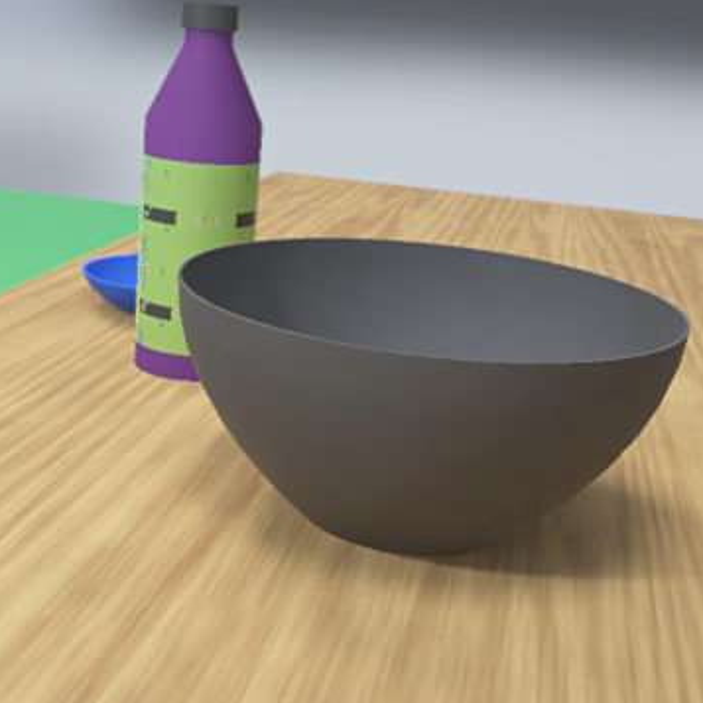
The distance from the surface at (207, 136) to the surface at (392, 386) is 26 centimeters.
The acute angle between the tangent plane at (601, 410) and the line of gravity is 15°.
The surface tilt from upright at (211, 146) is 0°.
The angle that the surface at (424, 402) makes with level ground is 77°.
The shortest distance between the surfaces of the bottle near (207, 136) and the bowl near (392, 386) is 8 centimeters.
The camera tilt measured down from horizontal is 16°.
